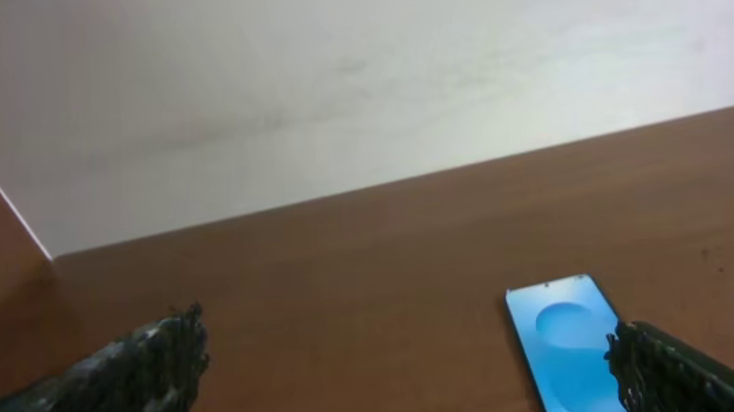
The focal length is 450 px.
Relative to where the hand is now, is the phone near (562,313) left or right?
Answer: Should be right.
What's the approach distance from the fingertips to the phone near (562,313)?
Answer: Close to 18.8 centimetres.
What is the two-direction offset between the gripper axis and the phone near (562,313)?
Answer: Move the gripper 11.1 centimetres right and 16.4 centimetres down.
